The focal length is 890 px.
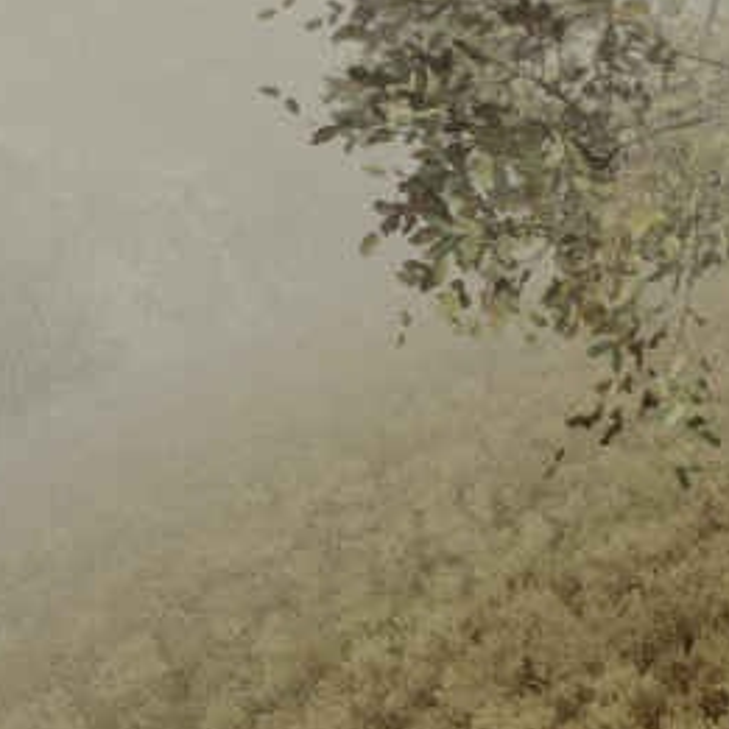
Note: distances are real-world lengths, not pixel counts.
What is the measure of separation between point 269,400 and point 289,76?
16.1 metres

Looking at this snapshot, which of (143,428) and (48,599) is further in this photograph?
(143,428)

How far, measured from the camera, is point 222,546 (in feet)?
43.1

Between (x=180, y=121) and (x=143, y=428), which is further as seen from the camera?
(x=180, y=121)

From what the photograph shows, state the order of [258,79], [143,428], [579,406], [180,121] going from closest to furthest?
[579,406], [143,428], [180,121], [258,79]

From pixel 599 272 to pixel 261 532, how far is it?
839 cm

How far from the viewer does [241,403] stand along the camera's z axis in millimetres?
23503

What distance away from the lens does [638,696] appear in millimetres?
5712

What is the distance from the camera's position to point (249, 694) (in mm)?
8934

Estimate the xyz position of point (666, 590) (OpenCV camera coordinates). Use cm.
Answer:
(221, 167, 613)

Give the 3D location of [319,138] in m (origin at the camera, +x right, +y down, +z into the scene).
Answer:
(-0.19, -1.24, 5.44)

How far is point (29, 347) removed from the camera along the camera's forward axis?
91.5ft

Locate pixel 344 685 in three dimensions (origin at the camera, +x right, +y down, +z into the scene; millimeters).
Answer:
(-151, 2867, 7787)

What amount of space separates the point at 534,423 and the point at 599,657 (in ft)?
18.0

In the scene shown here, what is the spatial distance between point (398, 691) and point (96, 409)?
108ft

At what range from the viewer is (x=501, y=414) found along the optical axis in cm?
1267

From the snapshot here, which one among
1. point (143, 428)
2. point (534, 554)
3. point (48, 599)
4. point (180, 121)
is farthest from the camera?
point (180, 121)

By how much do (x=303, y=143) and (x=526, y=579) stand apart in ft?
96.4

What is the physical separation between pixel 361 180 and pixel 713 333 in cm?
2548

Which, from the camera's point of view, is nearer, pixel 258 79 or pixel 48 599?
pixel 48 599

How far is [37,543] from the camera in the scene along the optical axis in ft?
64.0

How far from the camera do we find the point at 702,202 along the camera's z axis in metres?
6.96

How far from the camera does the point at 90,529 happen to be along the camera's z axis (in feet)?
61.4
